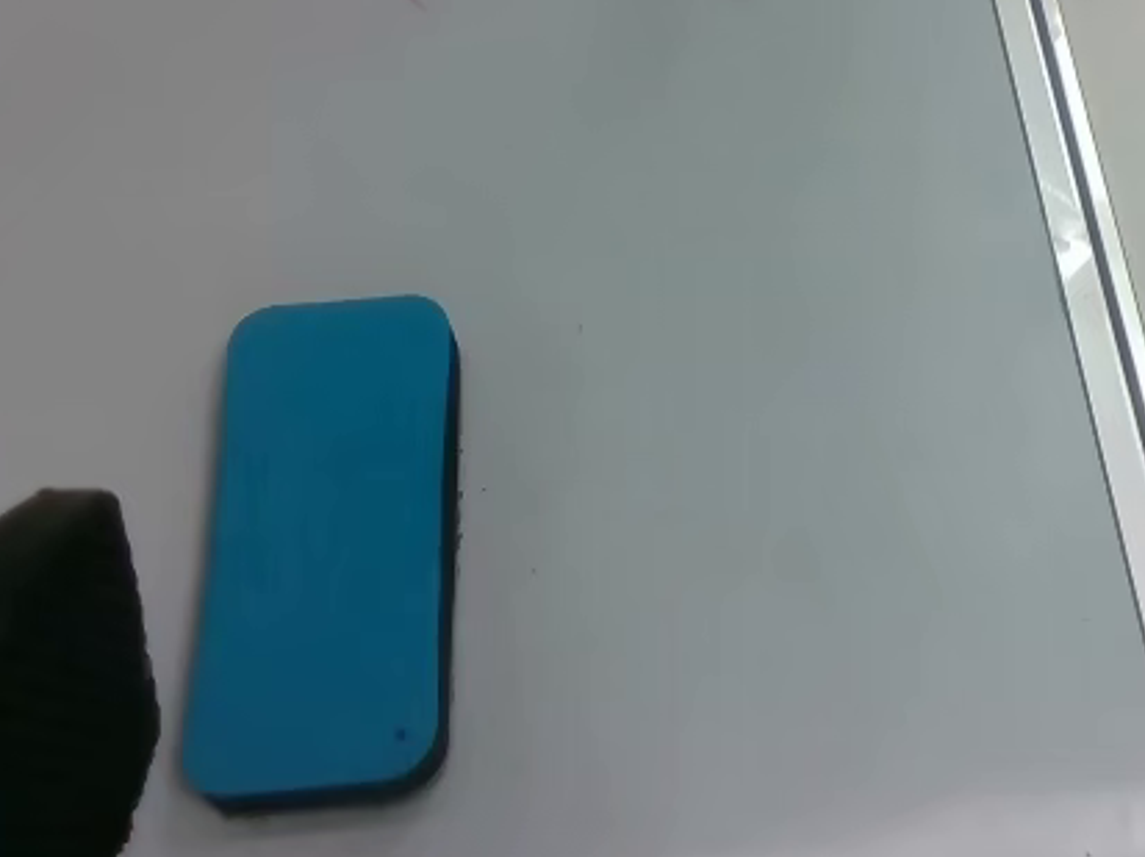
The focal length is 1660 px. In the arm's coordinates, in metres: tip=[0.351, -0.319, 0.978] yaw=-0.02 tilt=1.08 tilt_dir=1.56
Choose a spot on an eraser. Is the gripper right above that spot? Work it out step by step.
Eraser: pixel (322, 550)
Where the gripper would land: below the picture
Error right in the picture ~ -0.120 m
Error up in the picture ~ 0.138 m
Picture right, in the arm's axes = (cos(yaw), sin(yaw)) = (cos(-0.02), sin(-0.02)) = (1.000, -0.020)
Picture up, in the arm's axes = (-sin(yaw), cos(yaw)) = (0.020, 1.000)
Move = error right * picture right + error up * picture up = -0.120 * (1.000, -0.020) + 0.138 * (0.020, 1.000) = (-0.117, 0.140) m
New position = tip + move = (0.351, -0.319) + (-0.117, 0.140) = (0.234, -0.179) m
Distance to move = sqrt((-0.117)**2 + 0.140**2) = 0.182 m
Lined up (within 0.02 m)? 0.182 >= 0.02, so no
